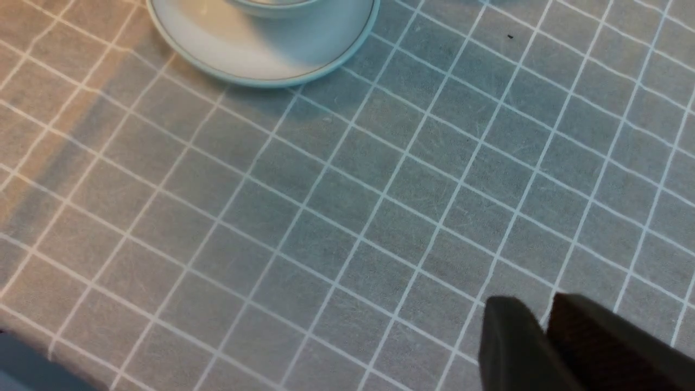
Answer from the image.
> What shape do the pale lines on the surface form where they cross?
They form a grid of squares.
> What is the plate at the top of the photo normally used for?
It is normally used for holding or serving food, or for setting a bowl or cup on.
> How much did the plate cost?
The photo can't show what the plate cost, so I can't tell.
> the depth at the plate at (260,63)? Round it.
38 centimetres
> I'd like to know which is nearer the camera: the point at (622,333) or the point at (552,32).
the point at (622,333)
